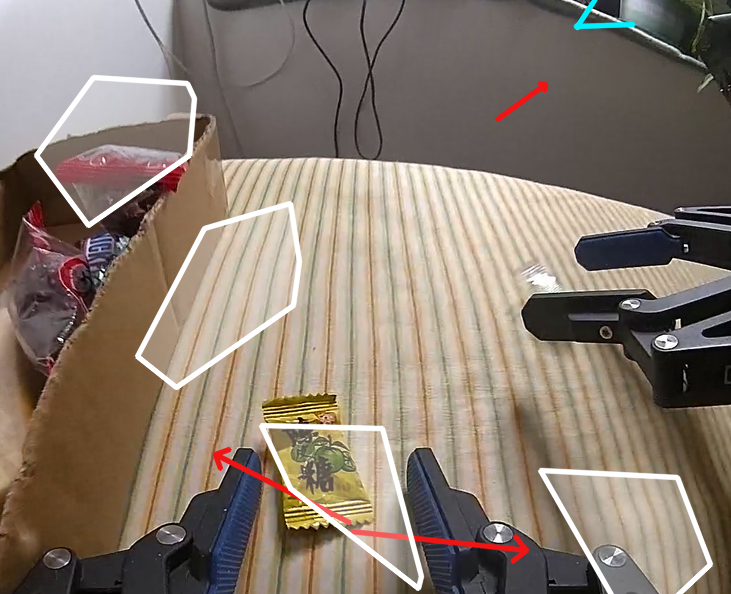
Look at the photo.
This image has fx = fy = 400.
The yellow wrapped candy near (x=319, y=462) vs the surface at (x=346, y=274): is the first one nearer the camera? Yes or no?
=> Yes
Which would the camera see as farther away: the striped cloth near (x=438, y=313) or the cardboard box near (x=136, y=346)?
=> The striped cloth
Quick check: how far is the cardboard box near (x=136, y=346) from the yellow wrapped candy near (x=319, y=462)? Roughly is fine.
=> 7 centimeters
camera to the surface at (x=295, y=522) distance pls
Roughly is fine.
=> 10 centimeters
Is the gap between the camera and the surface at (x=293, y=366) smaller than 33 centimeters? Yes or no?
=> Yes
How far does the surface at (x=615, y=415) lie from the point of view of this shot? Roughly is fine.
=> 14 centimeters
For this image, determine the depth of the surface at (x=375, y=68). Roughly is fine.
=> 50 centimeters
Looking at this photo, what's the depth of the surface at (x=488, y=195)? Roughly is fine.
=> 26 centimeters
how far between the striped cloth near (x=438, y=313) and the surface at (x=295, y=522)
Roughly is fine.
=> 11 centimeters
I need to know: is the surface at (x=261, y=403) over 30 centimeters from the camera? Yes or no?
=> No
